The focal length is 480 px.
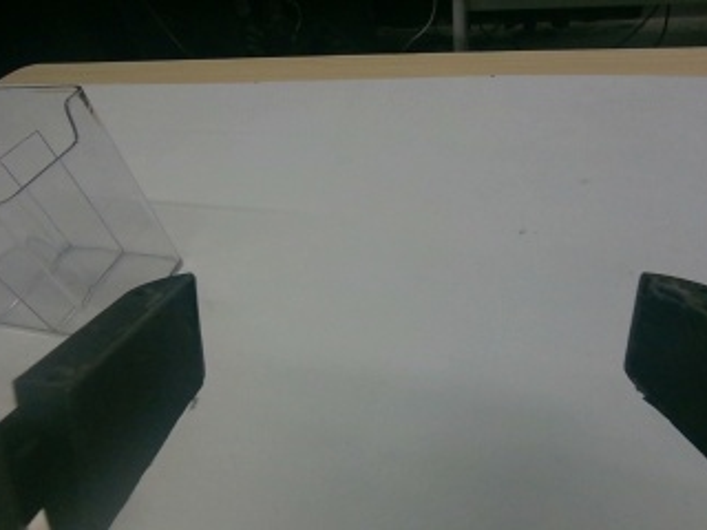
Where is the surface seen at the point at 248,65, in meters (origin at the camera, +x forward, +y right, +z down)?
(0.500, -0.108, -0.208)

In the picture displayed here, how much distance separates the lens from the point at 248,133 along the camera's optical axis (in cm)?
36.0

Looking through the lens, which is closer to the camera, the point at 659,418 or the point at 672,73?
the point at 659,418

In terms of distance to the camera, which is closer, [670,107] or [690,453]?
[690,453]

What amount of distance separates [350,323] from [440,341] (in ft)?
0.138

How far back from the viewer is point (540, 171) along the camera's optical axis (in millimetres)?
273

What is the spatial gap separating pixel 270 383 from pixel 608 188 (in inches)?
7.89

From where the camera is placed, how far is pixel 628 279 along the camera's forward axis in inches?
8.28

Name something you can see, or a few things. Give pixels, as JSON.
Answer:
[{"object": "clear box", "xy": [23, 208]}]

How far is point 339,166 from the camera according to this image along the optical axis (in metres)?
0.309

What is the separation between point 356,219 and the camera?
10.65 inches

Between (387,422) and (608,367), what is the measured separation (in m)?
0.089

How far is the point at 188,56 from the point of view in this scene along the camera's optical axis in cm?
139.0

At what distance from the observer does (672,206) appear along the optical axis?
0.775 feet

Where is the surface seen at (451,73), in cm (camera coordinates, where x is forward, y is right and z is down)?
(40.6, 8.4, -16.3)

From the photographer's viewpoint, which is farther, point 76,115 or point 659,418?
point 76,115

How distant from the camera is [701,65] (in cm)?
34.7

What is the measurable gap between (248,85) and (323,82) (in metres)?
0.070
